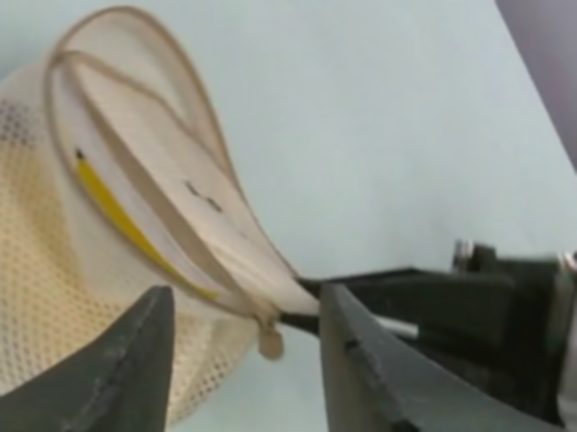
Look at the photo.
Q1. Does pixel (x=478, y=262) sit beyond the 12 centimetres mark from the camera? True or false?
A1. true

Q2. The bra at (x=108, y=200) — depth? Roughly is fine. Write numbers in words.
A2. twenty-three centimetres

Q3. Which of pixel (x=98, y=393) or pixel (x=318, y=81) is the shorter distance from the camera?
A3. pixel (x=98, y=393)

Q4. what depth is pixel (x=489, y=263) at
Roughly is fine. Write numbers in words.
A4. twenty-nine centimetres

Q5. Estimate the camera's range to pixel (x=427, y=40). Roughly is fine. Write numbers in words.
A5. sixty centimetres

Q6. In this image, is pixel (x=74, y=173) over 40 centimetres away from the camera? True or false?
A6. false

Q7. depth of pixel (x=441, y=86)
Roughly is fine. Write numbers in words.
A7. fifty-nine centimetres

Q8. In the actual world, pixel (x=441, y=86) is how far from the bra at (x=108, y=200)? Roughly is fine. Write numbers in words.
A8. forty-two centimetres

